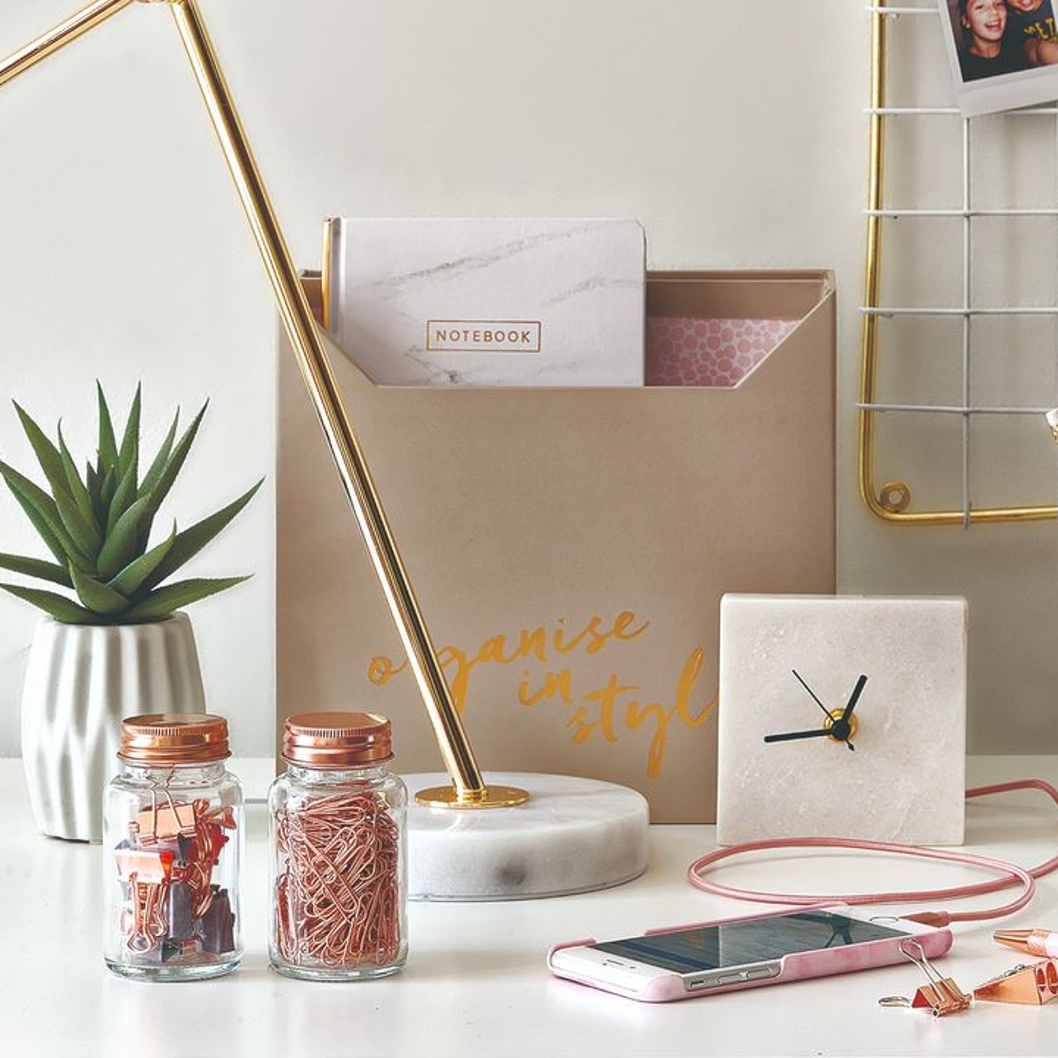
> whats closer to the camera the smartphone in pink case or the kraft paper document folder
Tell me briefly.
The smartphone in pink case, it seems.
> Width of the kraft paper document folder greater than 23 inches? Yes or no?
No.
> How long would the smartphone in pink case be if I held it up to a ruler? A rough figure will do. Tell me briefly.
Probably 5 inches.
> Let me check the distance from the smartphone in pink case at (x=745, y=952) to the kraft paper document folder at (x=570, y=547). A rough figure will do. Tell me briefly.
Around 11 inches, point to point.
